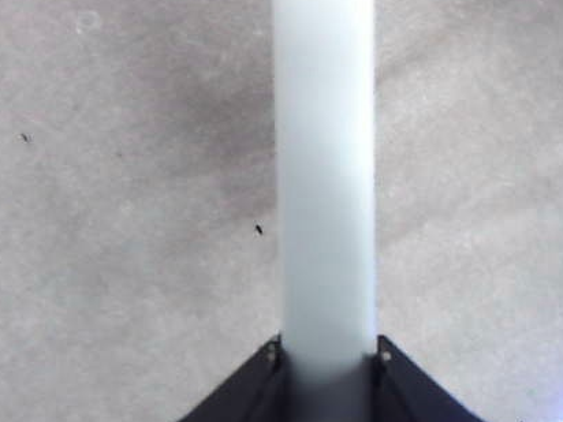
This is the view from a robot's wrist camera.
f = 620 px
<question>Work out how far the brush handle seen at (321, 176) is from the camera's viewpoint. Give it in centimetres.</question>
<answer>10.9cm</answer>
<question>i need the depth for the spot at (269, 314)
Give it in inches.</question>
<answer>11.5in</answer>
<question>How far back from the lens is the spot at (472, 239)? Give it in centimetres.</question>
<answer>29.6cm</answer>
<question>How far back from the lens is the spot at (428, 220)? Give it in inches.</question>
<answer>11.7in</answer>
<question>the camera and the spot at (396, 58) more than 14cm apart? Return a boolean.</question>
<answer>true</answer>
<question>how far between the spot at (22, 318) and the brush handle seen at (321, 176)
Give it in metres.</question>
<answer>0.233m</answer>
